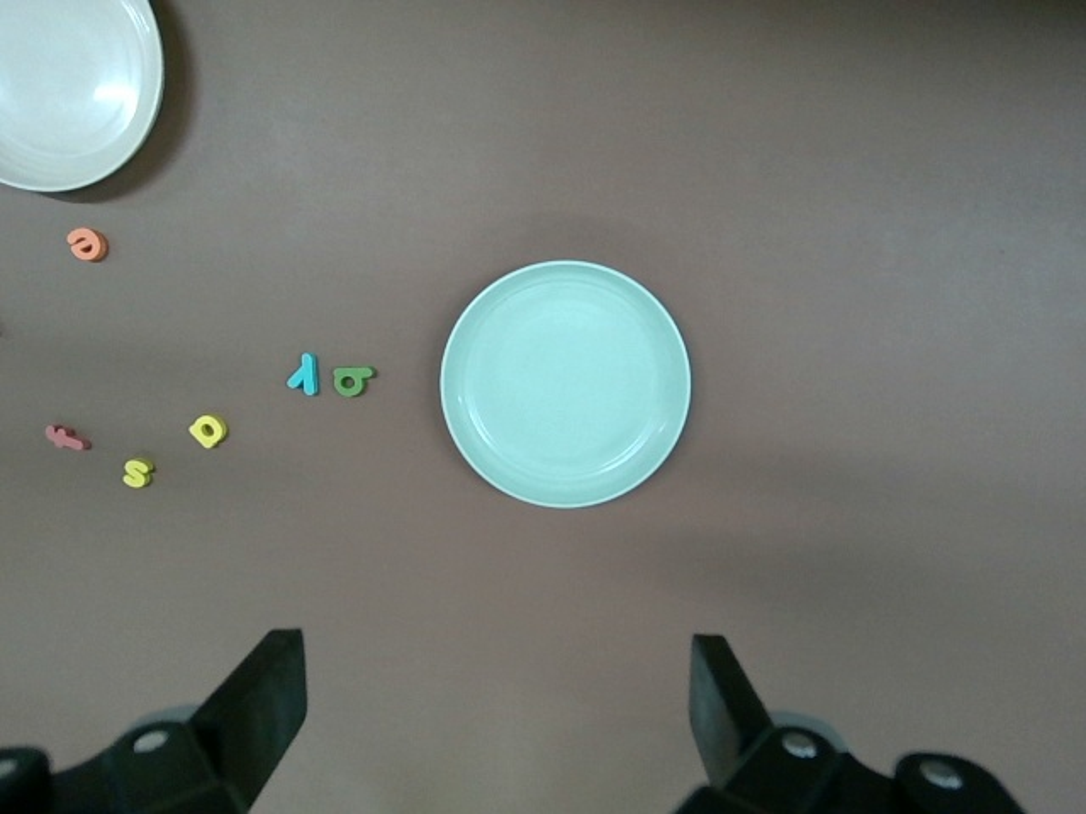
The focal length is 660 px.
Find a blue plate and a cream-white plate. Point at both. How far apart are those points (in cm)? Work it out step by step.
Blue plate: pixel (564, 365), depth ≈ 54.0 cm
Cream-white plate: pixel (80, 60), depth ≈ 50.0 cm
Difference in the image plane ≈ 43.9 cm
Depth difference = 54.0 - 50.0 = 4.0 cm
Straight-line distance = sqrt(difference in the image plane^2 + depth difference^2) = sqrt(43.9^2 + 4.0^2) = 44.1 cm
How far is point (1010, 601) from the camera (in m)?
0.569
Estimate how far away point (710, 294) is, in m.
0.529
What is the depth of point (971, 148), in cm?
50.2
